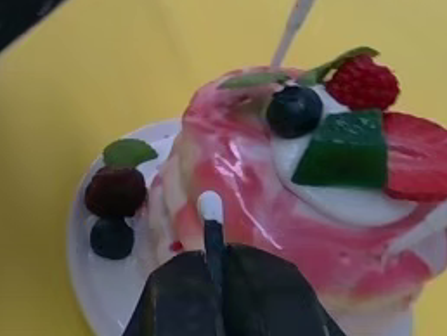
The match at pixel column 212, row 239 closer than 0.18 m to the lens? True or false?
True.
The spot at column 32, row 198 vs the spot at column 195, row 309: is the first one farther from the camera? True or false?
True.
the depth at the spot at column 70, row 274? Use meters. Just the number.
0.221
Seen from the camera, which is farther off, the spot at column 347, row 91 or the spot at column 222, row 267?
spot at column 347, row 91
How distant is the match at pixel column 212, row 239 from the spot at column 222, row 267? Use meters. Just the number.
0.011
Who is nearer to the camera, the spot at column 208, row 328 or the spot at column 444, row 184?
spot at column 208, row 328
